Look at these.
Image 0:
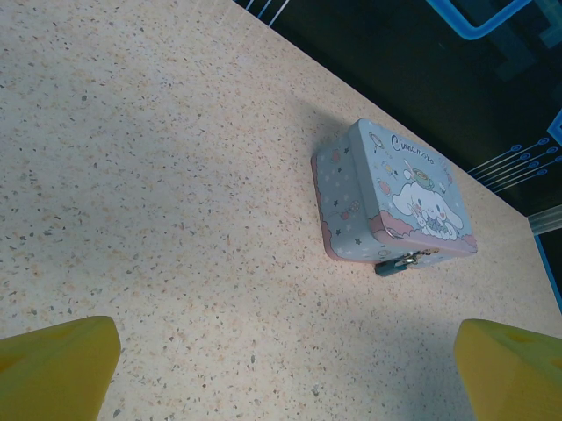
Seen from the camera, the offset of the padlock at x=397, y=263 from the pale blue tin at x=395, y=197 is 1 inch right, 3 inches down and 2 inches forward.
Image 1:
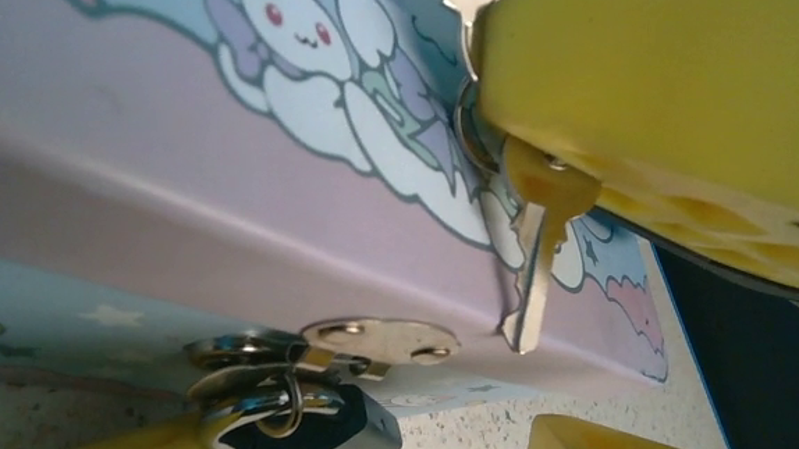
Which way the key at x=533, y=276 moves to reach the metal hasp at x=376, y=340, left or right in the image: left.
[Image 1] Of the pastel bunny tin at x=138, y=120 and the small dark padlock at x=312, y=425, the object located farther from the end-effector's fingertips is the pastel bunny tin.
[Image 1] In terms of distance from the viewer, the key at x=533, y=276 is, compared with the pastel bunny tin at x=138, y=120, farther.
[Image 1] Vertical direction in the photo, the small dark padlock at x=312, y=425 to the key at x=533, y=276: up.
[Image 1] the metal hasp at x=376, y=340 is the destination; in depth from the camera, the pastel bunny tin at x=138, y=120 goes farther
